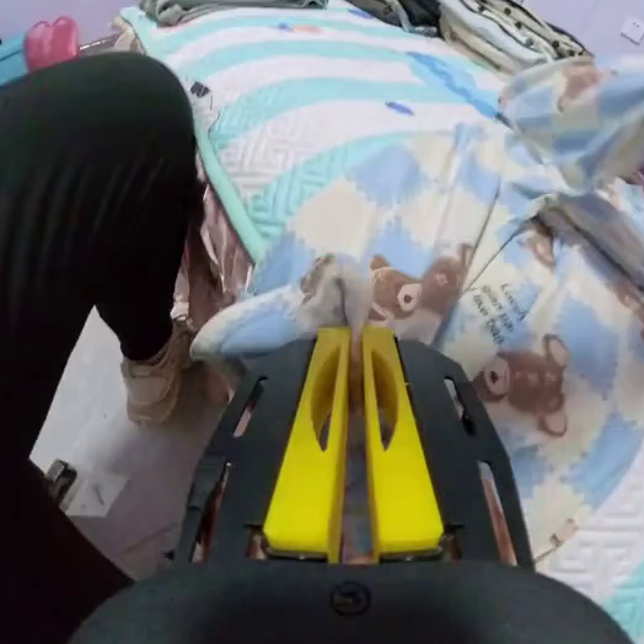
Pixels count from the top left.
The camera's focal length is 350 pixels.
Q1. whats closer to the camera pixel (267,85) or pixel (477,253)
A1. pixel (477,253)

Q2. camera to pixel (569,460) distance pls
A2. about 6.8 inches

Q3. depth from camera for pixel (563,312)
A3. about 8.6 inches

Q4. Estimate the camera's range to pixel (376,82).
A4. about 15.0 inches

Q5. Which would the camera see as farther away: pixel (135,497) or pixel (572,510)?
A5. pixel (135,497)

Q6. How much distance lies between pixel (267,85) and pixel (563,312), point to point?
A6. about 14.5 inches

